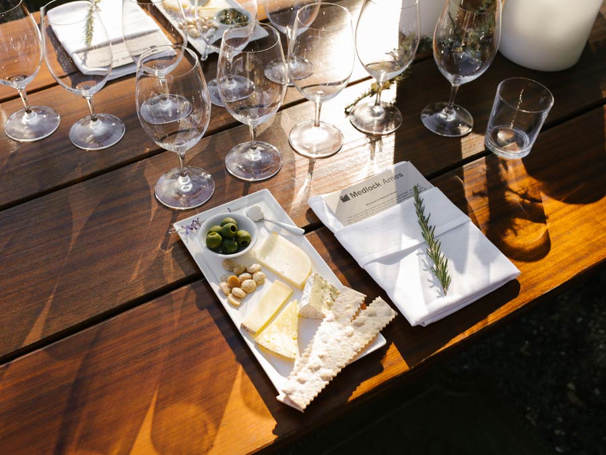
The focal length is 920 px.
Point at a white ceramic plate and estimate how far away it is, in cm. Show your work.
Location: (240, 313)
Endpoints: (220, 205), (303, 349)
Apparent size = √((303 - 220)² + (349 - 205)²) = 166 px
True size ≈ 19.3 cm
Depth = focal length × true size / apparent size = 920 × 19.3 / 166 = 107.0 cm
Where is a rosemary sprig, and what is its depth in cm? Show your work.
Location: (431, 244)
Endpoints: (414, 186), (445, 294)
Apparent size = √((445 - 414)² + (294 - 186)²) = 112 px
True size ≈ 13.1 cm
Depth = focal length × true size / apparent size = 920 × 13.1 / 112 = 107.6 cm
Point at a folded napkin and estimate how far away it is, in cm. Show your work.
Location: (411, 262)
Endpoints: (308, 201), (504, 282)
Apparent size = √((504 - 308)² + (282 - 201)²) = 212 px
True size ≈ 24.9 cm
Depth = focal length × true size / apparent size = 920 × 24.9 / 212 = 108.1 cm
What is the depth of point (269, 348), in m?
0.993
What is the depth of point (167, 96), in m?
1.050
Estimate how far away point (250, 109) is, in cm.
113.0
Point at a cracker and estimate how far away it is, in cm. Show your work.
Location: (336, 352)
Endpoints: (289, 398), (387, 304)
Apparent size = √((387 - 289)² + (398 - 304)²) = 136 px
True size ≈ 14.5 cm
Depth = focal length × true size / apparent size = 920 × 14.5 / 136 = 98.1 cm
